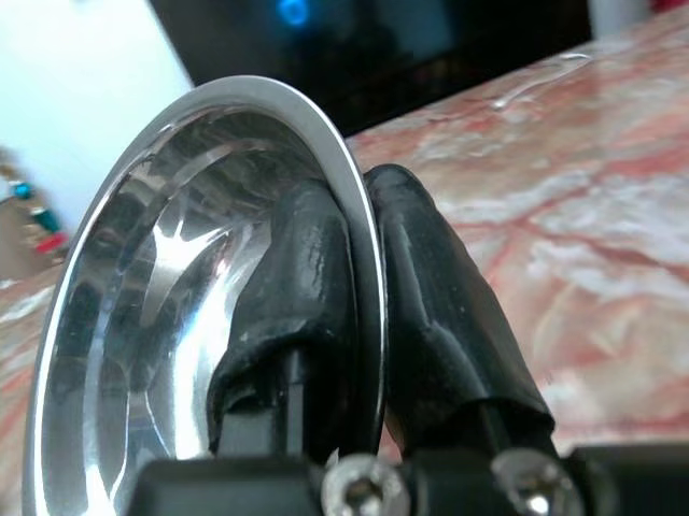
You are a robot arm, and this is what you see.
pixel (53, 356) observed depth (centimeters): 15.9
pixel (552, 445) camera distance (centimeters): 6.7
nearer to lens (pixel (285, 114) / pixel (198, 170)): pixel (285, 114)
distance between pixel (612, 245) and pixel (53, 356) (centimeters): 30.9
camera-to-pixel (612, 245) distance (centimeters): 28.0
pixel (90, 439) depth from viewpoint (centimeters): 15.2
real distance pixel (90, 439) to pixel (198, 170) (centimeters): 10.2
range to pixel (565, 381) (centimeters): 21.1
